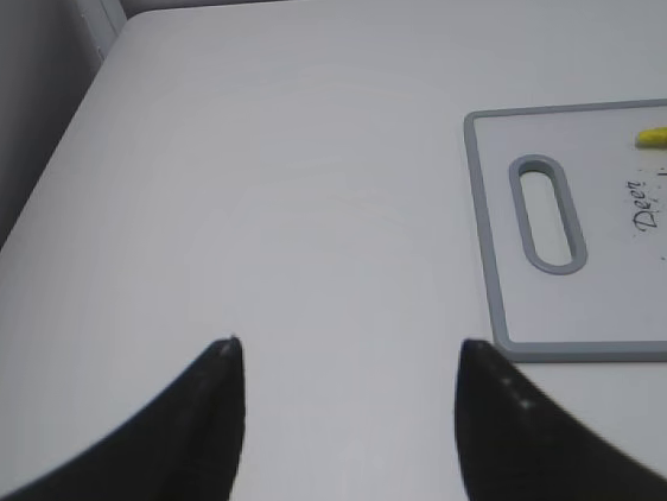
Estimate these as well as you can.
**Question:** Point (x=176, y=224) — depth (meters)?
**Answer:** 0.453 meters

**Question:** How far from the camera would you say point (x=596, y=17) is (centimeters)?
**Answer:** 55.5 centimeters

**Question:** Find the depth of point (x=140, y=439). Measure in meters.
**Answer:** 0.082 meters

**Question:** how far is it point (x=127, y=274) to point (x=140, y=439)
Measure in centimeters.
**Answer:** 36.7 centimeters

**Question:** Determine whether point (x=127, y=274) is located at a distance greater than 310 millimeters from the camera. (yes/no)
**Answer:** yes

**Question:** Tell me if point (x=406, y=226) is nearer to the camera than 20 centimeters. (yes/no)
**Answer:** no

